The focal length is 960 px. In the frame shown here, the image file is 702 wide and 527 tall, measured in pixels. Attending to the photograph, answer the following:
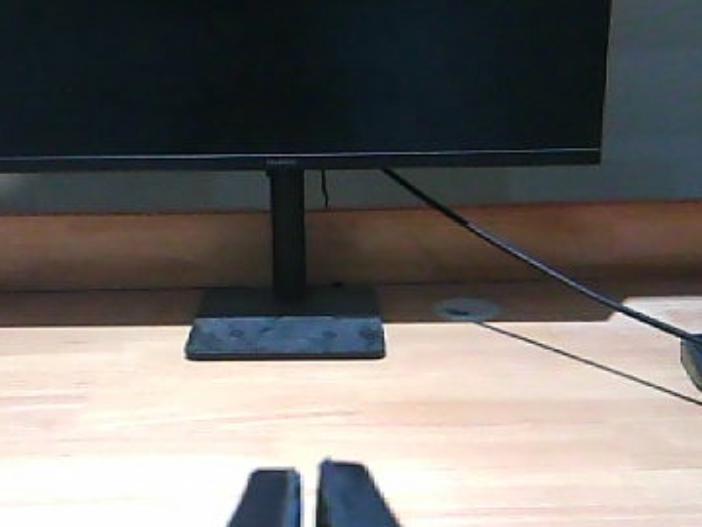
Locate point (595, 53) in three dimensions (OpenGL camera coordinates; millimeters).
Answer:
(197, 169, -805)

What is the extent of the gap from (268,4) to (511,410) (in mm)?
374

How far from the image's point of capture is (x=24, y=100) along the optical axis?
2.613ft

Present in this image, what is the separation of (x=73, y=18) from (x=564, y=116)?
0.408m

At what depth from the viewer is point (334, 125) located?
0.814m

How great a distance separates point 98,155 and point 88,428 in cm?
24.5

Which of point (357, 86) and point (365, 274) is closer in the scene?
point (357, 86)

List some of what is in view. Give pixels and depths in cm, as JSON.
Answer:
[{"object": "black monitor", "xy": [275, 14], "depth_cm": 79.0}]

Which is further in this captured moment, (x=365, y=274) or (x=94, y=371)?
(x=365, y=274)

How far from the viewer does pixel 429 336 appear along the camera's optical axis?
0.865 meters

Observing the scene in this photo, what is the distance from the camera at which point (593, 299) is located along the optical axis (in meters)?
0.874

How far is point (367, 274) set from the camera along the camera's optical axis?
39.65 inches

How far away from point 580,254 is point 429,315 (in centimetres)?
20.2

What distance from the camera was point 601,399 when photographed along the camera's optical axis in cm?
74.4

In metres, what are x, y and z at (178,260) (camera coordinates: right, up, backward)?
(-0.177, 0.003, -0.987)

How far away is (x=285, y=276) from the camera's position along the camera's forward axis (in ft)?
3.086

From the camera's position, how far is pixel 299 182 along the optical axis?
90.4 centimetres

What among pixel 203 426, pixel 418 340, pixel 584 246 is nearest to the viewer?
pixel 203 426
